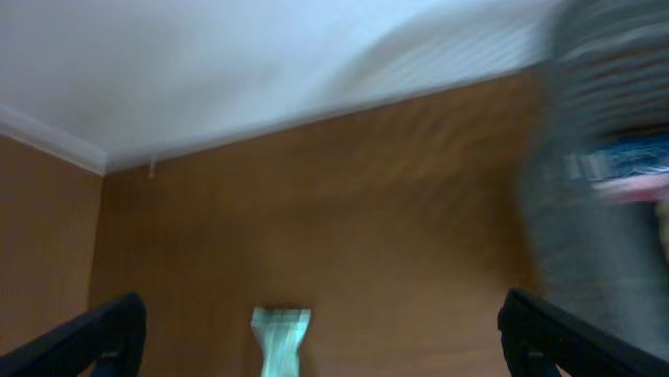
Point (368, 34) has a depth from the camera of 43.2 cm.
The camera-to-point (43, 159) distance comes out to 56.6 cm.
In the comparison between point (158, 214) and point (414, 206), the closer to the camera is point (414, 206).
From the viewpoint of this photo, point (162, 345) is 53.2 cm away.
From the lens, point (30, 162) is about 54.7 cm away.
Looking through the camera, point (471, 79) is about 54.5 cm away.
